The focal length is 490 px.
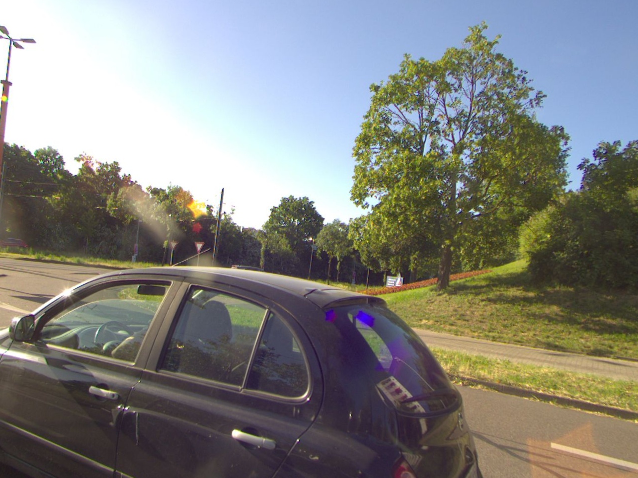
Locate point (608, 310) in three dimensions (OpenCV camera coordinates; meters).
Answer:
(10.03, 2.46, 18.35)

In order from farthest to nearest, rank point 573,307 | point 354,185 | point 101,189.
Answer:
point 101,189, point 354,185, point 573,307

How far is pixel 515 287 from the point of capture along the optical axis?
72.9 feet

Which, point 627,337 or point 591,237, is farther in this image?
point 591,237

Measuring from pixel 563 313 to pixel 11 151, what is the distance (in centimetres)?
6531

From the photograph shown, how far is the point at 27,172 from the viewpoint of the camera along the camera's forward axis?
58.5 meters

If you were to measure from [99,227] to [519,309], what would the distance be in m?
64.0

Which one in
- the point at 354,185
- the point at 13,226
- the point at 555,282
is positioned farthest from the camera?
the point at 13,226

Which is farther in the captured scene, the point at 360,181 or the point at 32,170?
the point at 32,170

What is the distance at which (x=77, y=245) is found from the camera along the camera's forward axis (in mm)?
66567

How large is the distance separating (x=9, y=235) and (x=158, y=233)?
2119cm

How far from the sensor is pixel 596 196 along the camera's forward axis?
799 inches

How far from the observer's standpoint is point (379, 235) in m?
25.4

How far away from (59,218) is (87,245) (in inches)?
209

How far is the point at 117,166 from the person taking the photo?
7361cm

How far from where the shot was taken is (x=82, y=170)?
2705 inches

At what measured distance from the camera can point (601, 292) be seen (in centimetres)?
1991

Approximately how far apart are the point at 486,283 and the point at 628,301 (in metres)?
5.89

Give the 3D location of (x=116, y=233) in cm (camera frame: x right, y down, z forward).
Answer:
(-3027, -89, 7031)

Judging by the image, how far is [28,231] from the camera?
6303cm

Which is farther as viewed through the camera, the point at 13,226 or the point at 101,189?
the point at 101,189

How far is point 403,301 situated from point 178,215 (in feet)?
90.0

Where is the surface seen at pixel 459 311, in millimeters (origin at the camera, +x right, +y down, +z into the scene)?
(5607, 2865, 20434)
